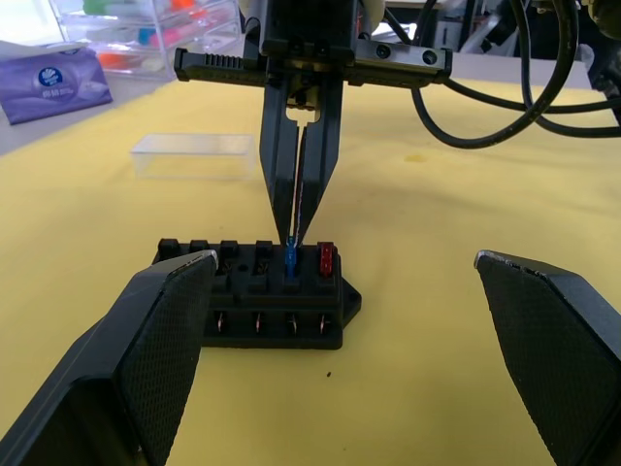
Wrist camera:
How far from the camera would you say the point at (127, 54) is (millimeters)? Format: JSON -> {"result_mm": 580}
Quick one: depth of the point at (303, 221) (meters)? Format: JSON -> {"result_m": 0.165}
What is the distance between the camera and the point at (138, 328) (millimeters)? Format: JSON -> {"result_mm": 62}
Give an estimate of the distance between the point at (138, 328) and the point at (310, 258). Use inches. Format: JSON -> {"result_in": 4.8}
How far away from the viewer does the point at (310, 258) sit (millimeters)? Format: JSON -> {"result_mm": 181}
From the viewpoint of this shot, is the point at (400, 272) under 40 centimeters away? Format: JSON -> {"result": true}
